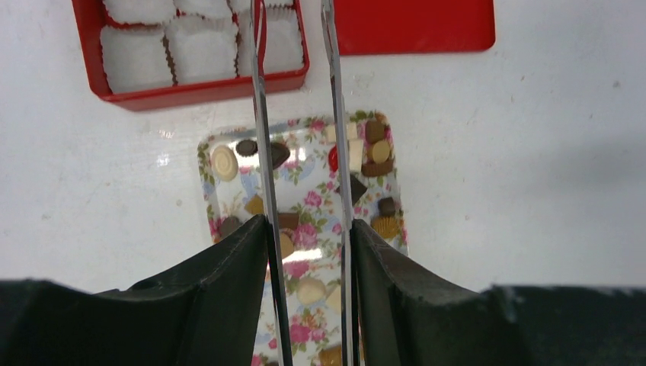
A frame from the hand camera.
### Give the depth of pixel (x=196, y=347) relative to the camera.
64 mm

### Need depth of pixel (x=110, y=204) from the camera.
354 mm

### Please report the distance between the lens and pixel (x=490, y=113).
400 mm

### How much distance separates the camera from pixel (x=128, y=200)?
356 mm

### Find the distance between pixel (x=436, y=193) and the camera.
397 mm

